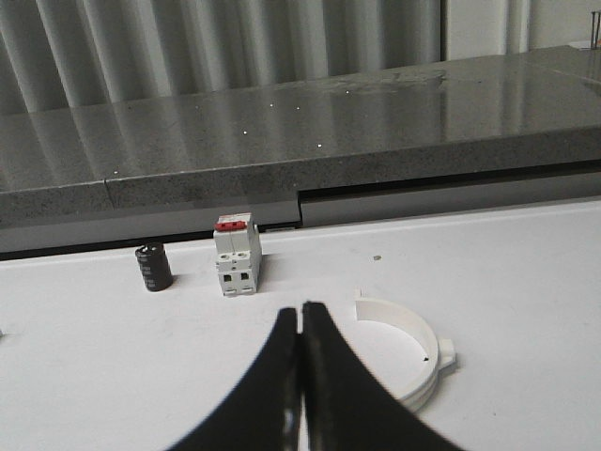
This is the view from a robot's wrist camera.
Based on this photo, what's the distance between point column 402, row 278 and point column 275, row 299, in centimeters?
13.1
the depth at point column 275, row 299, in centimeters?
46.7
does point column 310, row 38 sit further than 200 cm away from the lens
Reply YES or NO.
NO
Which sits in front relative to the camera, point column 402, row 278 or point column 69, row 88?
point column 402, row 278
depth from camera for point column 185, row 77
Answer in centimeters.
110.3
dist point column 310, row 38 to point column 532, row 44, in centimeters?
50.9
